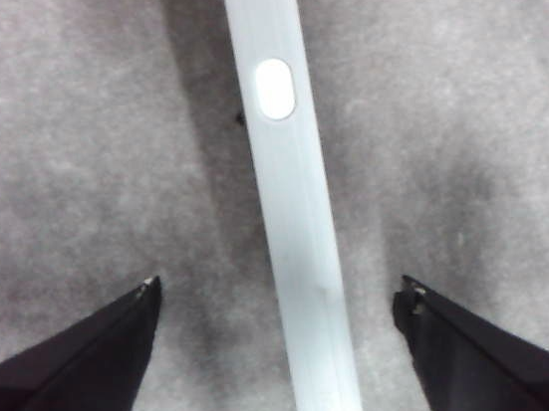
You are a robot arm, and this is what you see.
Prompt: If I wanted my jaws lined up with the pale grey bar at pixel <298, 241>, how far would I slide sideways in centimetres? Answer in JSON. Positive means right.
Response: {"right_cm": 0.5}

